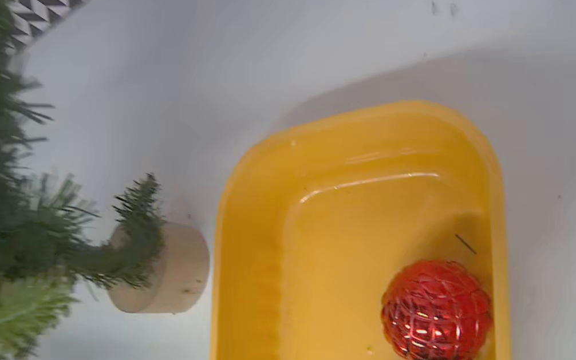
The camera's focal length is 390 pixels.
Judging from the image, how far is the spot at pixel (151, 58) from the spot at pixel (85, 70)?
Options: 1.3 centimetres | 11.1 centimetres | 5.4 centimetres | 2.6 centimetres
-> 11.1 centimetres
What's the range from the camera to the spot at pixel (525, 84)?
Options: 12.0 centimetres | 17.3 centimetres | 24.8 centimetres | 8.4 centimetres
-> 24.8 centimetres
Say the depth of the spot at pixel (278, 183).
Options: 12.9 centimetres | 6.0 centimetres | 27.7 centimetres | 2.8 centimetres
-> 27.7 centimetres
